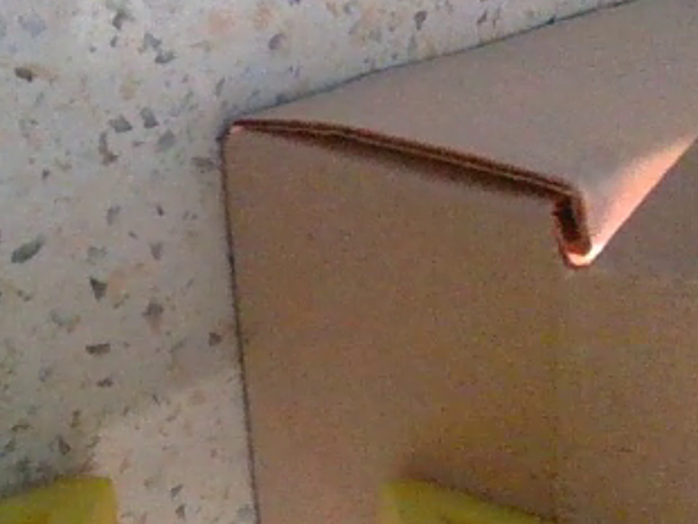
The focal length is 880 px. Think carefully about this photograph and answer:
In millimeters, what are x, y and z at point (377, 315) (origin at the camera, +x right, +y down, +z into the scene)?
(3, 5, 91)

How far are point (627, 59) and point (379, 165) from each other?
0.175ft

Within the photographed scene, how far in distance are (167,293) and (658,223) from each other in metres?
0.049

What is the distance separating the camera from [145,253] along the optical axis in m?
0.090

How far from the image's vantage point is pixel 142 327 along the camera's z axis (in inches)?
3.64

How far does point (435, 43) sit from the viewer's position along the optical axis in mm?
119

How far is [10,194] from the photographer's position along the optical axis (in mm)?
76

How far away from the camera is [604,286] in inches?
3.03

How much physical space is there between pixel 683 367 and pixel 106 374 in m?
0.054

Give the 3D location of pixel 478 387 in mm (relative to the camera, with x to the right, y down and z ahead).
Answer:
(12, 12, 87)

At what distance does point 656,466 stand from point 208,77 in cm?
5.6

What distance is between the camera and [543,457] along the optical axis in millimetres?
85

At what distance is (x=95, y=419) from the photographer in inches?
3.56

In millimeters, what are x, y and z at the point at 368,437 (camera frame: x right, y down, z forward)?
(2, 19, 97)

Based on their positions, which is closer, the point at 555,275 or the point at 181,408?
the point at 555,275

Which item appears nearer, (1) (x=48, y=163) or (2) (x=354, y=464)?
(1) (x=48, y=163)

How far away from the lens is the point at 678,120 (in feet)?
0.324

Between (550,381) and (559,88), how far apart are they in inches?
1.60

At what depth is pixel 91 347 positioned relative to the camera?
88mm

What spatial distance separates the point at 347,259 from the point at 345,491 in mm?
29
